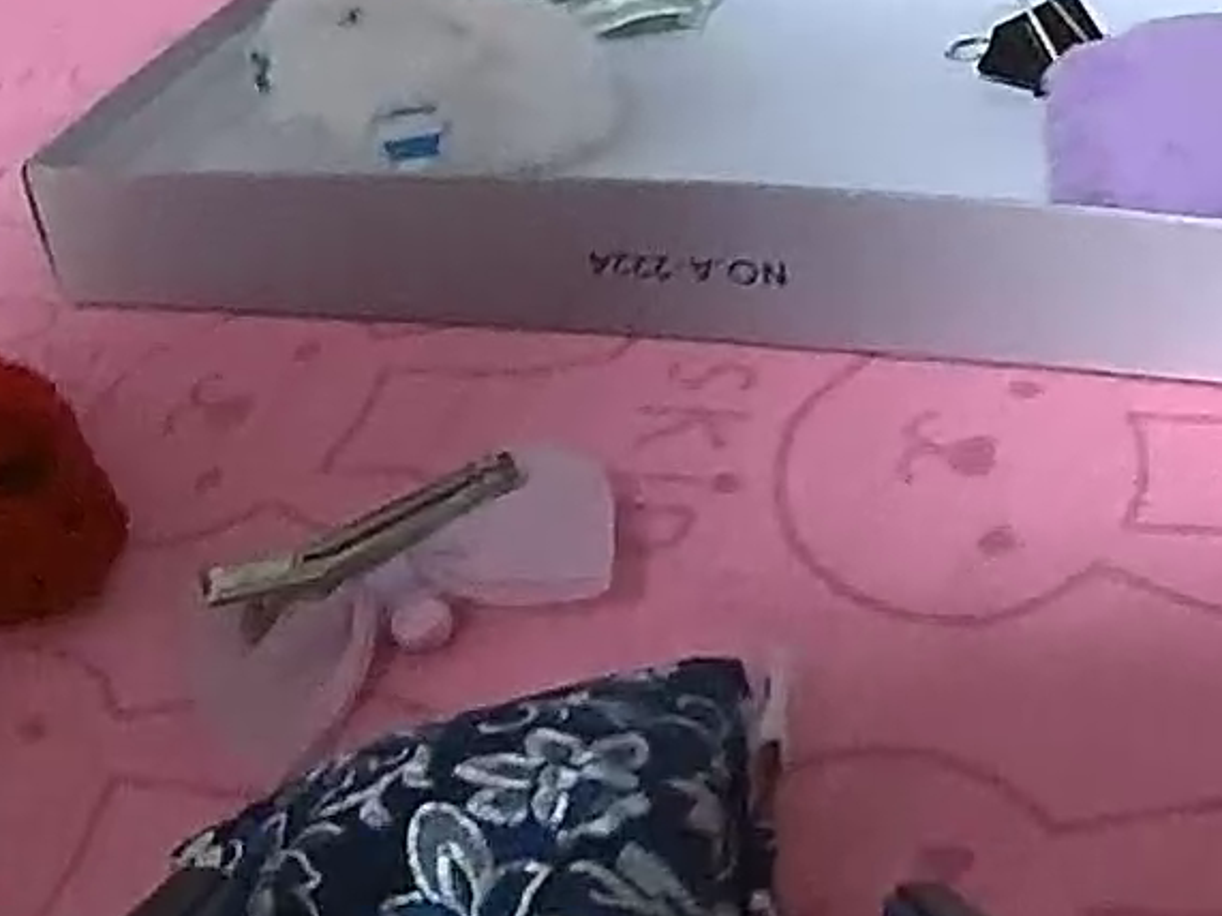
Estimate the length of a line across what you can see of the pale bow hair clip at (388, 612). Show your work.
Physical span ≈ 7.1 cm
Endpoints: (195, 691), (616, 521)
Apparent span = √((616 - 195)² + (691 - 521)²) = 454 px
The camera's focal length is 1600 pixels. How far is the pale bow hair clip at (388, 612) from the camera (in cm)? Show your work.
Depth = focal length · physical span / apparent span = 1600 · 7.1 / 454 = 25.0 cm
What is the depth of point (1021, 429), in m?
0.267
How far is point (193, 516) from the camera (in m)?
0.281
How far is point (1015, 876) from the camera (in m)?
0.195
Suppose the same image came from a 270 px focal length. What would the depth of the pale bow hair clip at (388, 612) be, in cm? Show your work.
Depth = focal length · physical span / apparent span = 270 · 7.1 / 454 = 4.2 cm
